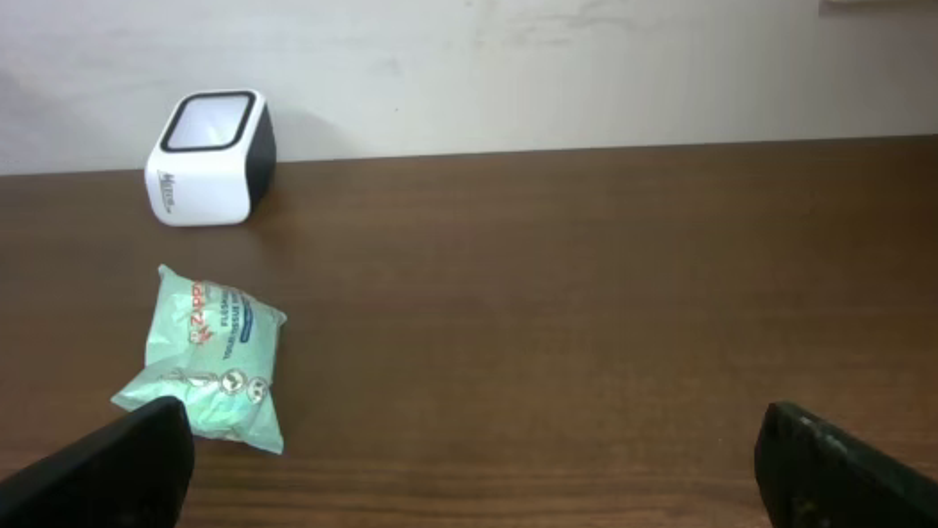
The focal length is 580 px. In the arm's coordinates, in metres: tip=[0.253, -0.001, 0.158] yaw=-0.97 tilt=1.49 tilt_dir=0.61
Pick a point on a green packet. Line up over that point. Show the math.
Green packet: at (213, 338)
Spot straight below the gripper: below the image
Gap right in the image ≈ -0.148 m
Gap up in the image ≈ 0.172 m
Image right, in the arm's axes = (cos(yaw), sin(yaw)) = (cos(-0.97), sin(-0.97)) = (0.565, -0.825)
Image up, in the arm's axes = (-sin(yaw), cos(yaw)) = (0.825, 0.565)
Move = gap right * image right + gap up * image up = -0.148 * (0.565, -0.825) + 0.172 * (0.825, 0.565) = (0.058, 0.219) m
Target = tip + move = (0.253, -0.001) + (0.058, 0.219) = (0.311, 0.218) m
Distance to move = sqrt(0.058^2 + 0.219^2) = 0.227 m
Already lined up (within 0.02 m)? 0.227 >= 0.02, so no
